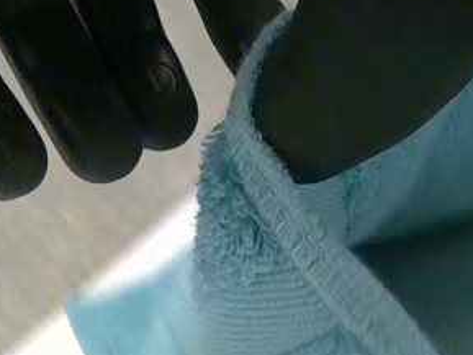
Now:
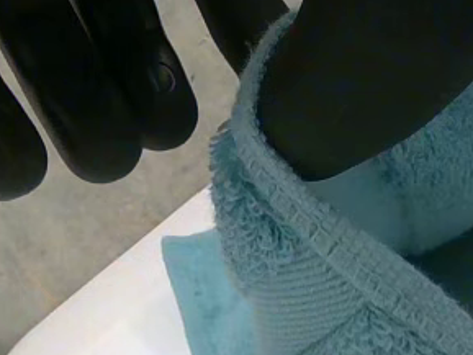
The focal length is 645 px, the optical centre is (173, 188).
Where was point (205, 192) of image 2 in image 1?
[126, 255]
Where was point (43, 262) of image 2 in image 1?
out of view
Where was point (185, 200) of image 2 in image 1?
[107, 264]
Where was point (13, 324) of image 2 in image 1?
out of view
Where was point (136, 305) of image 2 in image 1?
out of view
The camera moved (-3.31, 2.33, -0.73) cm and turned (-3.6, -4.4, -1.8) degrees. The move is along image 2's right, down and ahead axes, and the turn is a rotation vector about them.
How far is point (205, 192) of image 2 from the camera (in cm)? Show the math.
Same point in image 1: (126, 255)
Lens distortion: small
Corrected for the turn = (126, 255) rotated by (3.6, 4.4, 1.8) degrees = (174, 213)
Disparity in x = 174 - 205 = -31 px
Pixels from centre = 174 - 173 = 1 px
Depth = (focal length * move right - pixels from centre * move ahead) / disparity = (645 * (-3.31) - 1 * (-0.73)) / (-31) = (-2134.95 - (-0.73)) / (-31) = -2134.22 / (-31) = 68.8 cm
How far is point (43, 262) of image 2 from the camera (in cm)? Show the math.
Same point in image 1: out of view, so can't triangulate
Estimated depth ≈ 68.9 cm
